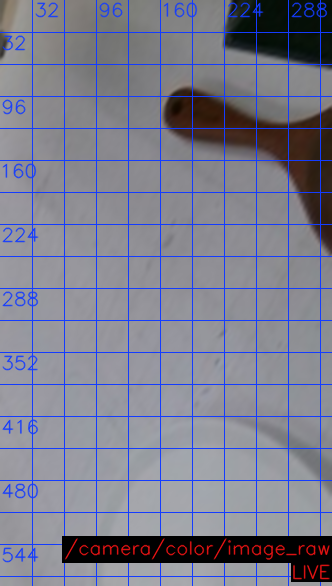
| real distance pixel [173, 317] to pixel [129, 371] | 5.0 cm. |
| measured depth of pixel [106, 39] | 43.5 cm. |
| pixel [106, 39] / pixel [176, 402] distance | 27.9 cm. |
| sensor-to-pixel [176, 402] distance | 28.9 cm. |
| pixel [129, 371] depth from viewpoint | 33.1 cm. |
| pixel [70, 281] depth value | 42.0 cm. |
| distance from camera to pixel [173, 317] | 30.4 cm. |
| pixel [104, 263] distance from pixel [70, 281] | 4.9 cm. |
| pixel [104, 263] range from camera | 38.1 cm. |
